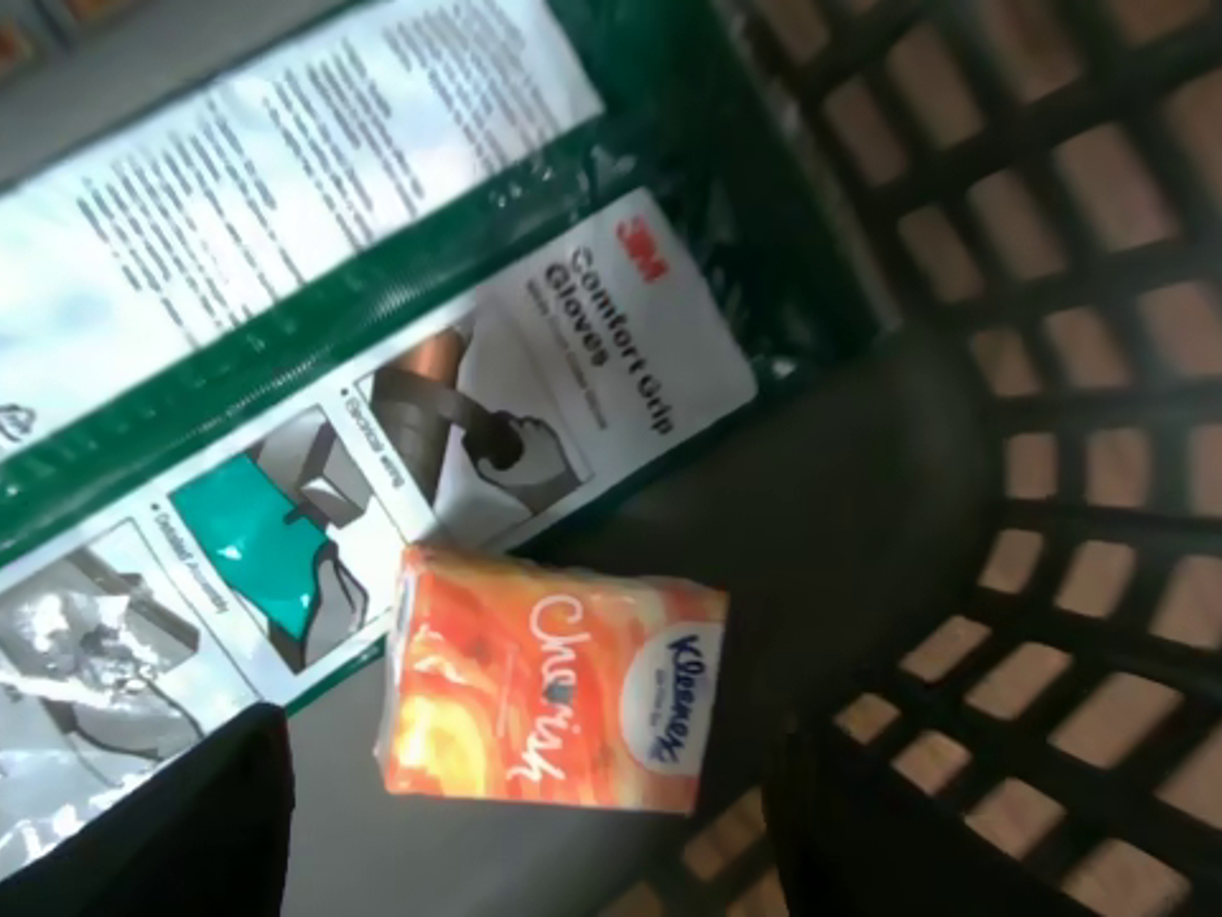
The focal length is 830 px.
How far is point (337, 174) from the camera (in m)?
0.19
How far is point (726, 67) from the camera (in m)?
0.21
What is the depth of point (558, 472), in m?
0.20
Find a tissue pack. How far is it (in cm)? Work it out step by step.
Pixel: (543, 668)
Opposite edges: (390, 667), (713, 709)
Apparent size = √((713 - 390)² + (709 - 667)²) = 326 px
Physical size ≈ 7.4 cm
Distance from the camera = focal length × physical size / apparent size = 830 × 7.4 / 326 = 18.8 cm
